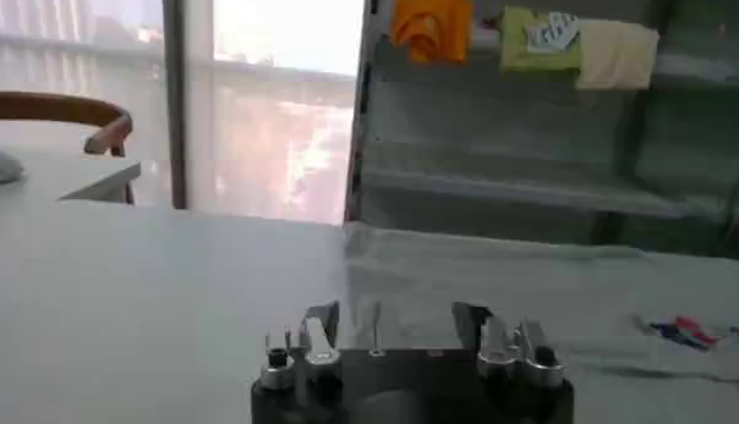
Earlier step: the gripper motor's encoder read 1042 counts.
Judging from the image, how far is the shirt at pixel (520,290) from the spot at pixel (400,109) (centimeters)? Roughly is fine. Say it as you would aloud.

one hundred five centimetres

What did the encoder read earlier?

1042 counts

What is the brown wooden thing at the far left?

A chair

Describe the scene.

A black gripper with two fingers points out over a pale work surface, part of which is covered by a wrinkled grey cloth. Behind it are a bright window on the left and a grey shelving unit on the right with colourful fabric items hanging from it. A wooden chair stands at the far left, and a small red and blue item lies on the cloth at the right.

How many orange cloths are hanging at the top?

One

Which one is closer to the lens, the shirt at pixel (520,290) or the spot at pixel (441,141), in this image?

the shirt at pixel (520,290)

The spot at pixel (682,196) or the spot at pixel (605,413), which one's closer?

the spot at pixel (605,413)

